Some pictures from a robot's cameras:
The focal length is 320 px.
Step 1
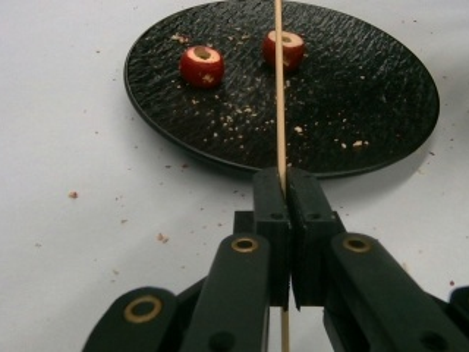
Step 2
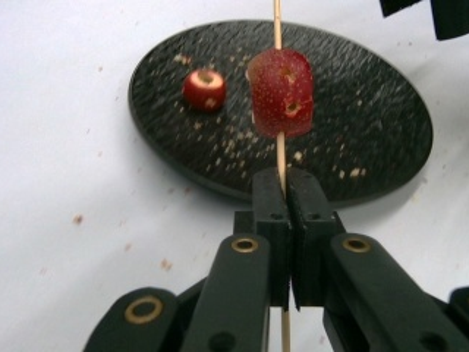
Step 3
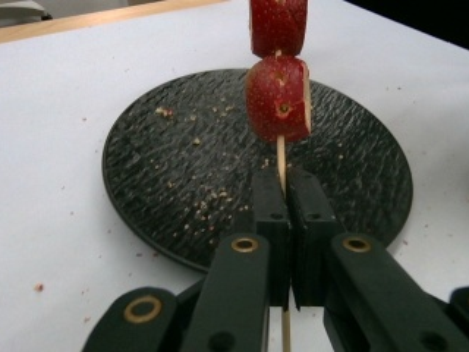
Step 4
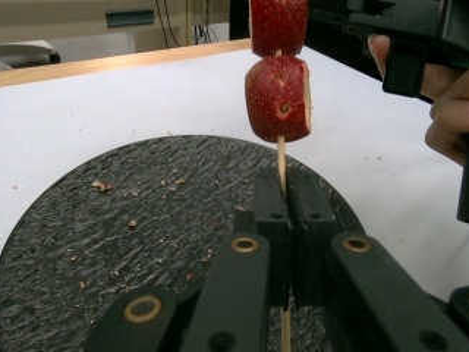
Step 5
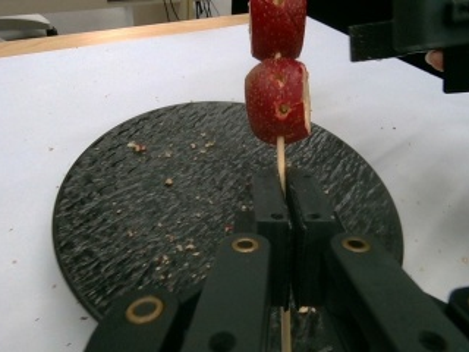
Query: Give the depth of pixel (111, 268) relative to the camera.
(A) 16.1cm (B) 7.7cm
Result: A
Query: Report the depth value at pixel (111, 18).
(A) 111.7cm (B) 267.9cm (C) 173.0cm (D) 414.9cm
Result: C
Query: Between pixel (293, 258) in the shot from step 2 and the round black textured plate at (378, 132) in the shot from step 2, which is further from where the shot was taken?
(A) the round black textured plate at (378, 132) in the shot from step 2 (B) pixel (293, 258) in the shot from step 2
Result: A
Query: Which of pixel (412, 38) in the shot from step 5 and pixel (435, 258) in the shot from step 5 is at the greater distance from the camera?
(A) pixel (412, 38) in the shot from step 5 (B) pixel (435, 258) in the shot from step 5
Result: B
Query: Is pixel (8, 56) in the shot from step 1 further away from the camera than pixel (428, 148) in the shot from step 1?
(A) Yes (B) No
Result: A
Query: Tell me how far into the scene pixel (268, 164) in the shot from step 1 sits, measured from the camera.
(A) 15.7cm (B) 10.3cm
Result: A
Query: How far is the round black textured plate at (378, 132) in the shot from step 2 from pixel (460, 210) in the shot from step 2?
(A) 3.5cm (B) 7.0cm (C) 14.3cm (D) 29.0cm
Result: B
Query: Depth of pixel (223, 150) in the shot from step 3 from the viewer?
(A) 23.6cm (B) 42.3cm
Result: A
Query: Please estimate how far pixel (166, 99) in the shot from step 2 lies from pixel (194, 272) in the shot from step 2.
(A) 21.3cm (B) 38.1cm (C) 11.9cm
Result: C
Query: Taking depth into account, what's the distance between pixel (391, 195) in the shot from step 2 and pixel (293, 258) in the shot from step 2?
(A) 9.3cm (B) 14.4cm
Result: B
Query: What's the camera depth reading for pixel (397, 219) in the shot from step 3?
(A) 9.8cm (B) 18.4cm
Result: B
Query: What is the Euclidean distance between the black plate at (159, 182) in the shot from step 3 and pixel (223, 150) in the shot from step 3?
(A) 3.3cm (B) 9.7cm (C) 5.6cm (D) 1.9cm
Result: C
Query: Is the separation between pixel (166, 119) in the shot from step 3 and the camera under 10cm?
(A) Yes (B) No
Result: B
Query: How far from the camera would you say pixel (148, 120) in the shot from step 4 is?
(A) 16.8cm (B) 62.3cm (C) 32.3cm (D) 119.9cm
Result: C
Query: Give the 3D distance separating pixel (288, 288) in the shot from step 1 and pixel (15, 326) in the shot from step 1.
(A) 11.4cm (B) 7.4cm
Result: A
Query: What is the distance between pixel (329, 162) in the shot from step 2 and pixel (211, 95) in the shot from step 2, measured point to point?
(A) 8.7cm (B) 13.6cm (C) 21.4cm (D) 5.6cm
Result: A
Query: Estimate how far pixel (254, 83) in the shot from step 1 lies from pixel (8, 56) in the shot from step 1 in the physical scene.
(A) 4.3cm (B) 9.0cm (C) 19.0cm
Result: C
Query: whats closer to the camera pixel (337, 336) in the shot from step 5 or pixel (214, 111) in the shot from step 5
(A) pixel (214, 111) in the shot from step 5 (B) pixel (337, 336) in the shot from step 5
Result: B
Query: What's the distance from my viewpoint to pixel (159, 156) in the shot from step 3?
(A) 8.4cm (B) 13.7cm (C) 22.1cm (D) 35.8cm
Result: C
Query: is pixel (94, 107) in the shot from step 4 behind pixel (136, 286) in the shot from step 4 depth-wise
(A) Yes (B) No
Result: A
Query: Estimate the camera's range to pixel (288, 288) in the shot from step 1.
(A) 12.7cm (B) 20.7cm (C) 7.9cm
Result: C
